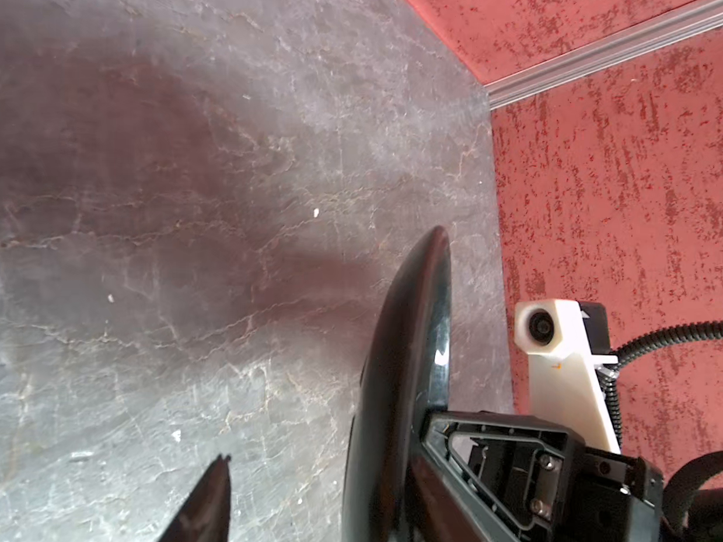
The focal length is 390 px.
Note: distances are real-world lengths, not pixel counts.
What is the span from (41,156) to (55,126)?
0.052 ft

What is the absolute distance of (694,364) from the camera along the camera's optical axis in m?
0.603

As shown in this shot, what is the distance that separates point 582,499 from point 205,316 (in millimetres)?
218

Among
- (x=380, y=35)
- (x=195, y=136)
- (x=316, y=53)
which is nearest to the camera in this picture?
(x=195, y=136)

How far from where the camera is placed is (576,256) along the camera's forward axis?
2.260 ft

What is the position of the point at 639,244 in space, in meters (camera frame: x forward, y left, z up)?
(0.644, -0.413, 0.040)

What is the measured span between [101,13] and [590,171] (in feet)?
2.323

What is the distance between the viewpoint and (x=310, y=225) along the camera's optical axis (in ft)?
1.031

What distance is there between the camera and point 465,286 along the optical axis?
555mm

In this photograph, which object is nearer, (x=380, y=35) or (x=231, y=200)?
(x=231, y=200)

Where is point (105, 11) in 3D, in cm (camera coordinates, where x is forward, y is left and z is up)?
(19.4, 13.9, 13.1)

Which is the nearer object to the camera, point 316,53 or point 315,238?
point 315,238

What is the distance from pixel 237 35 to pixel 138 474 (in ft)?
0.875

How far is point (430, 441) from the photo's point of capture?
20.4 centimetres

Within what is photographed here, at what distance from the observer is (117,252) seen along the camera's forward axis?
0.191m

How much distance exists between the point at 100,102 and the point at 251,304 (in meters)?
0.139

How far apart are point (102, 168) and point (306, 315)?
6.56 inches

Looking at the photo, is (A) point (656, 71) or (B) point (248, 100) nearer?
(B) point (248, 100)

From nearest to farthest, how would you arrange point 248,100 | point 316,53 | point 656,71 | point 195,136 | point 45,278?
point 45,278
point 195,136
point 248,100
point 316,53
point 656,71

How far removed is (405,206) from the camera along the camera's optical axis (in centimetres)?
44.3

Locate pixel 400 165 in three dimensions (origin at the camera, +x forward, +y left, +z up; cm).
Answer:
(44.2, -4.1, 11.1)

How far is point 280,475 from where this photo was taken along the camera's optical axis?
0.270 metres

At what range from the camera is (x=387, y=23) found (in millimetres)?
446
